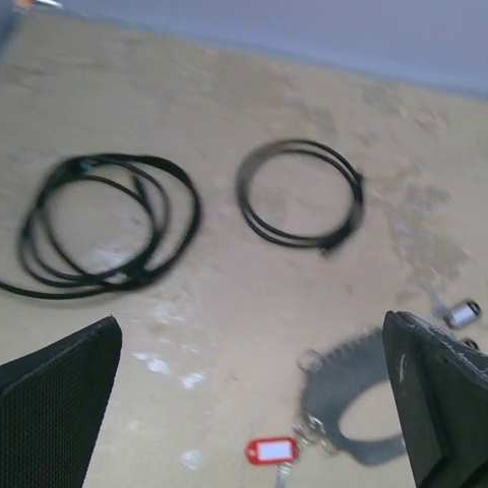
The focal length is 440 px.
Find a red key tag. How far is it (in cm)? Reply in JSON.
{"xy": [273, 449], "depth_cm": 40.3}
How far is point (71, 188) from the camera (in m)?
0.489
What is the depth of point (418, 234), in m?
0.530
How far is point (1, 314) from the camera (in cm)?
42.2
